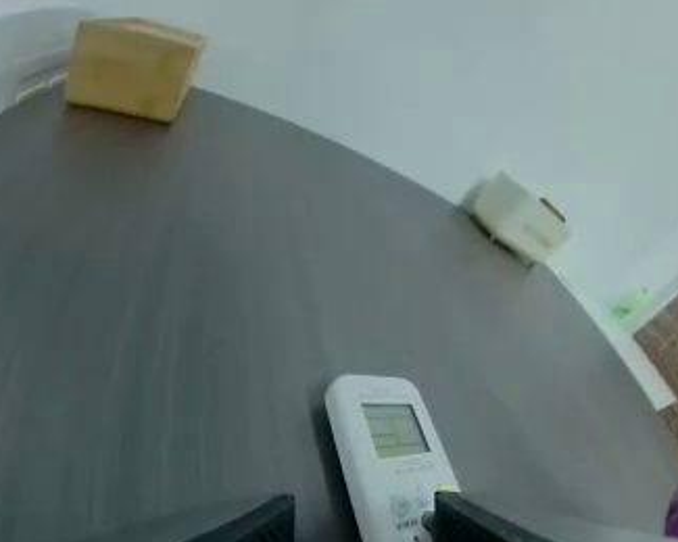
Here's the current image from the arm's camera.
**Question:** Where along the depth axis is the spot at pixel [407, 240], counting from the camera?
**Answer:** 36.7 centimeters

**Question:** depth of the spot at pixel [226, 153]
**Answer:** 31.4 centimeters

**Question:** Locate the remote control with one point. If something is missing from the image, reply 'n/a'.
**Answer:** [399, 507]

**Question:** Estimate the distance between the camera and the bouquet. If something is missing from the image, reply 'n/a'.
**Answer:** n/a

